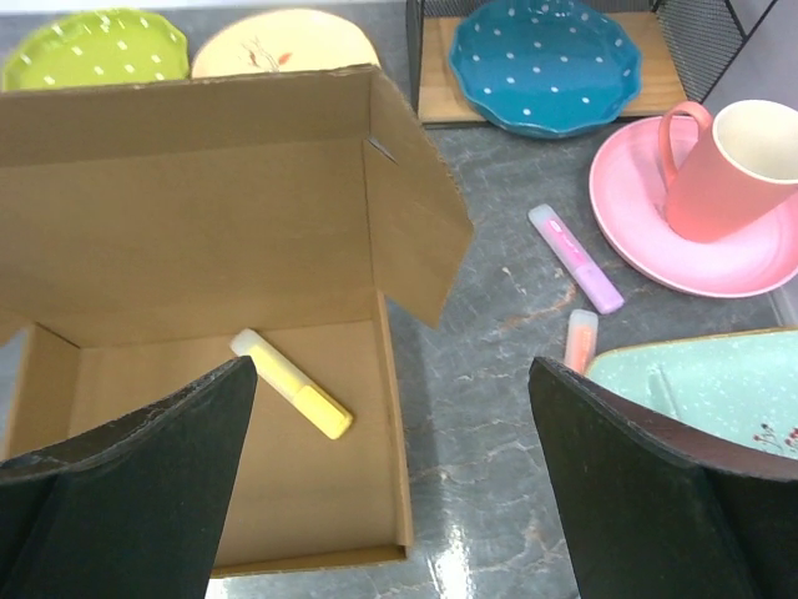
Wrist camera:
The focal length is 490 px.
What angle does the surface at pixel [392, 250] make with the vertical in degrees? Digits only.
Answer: 1
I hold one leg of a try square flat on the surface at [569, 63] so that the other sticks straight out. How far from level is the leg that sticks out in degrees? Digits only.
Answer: 90
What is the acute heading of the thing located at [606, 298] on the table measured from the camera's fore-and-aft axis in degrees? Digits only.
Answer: 28
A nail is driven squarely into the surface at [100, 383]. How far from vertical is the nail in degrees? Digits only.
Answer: 2
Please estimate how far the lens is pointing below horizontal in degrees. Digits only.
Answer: 66
